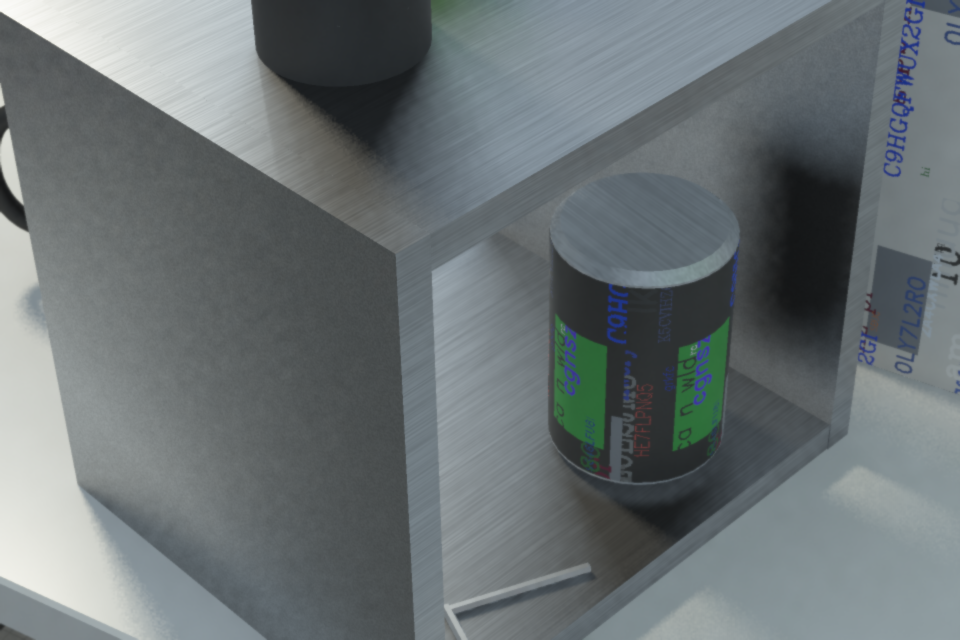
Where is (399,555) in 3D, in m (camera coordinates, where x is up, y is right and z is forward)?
(-0.078, -0.027, 0.660)

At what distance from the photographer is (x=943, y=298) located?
0.853m

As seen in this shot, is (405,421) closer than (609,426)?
Yes

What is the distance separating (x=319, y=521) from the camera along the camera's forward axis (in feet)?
2.270

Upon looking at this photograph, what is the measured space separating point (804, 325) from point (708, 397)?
6.1 centimetres

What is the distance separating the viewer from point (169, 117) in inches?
25.14

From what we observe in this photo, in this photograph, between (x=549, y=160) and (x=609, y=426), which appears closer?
(x=549, y=160)

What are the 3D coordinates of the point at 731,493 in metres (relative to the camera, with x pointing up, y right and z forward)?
(-0.071, 0.103, 0.812)

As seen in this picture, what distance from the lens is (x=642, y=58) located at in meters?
0.662

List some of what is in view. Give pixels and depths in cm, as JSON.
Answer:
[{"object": "hex key", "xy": [507, 594], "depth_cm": 76.5}]

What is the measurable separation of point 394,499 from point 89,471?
22.5cm

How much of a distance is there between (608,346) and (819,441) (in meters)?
0.127

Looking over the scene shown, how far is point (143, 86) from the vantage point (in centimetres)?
65.2

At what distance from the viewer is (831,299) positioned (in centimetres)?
80.8

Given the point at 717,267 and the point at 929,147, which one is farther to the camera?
the point at 929,147

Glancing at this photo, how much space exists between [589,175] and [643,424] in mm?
184

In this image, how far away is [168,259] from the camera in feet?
2.247

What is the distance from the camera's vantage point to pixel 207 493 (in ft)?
2.459
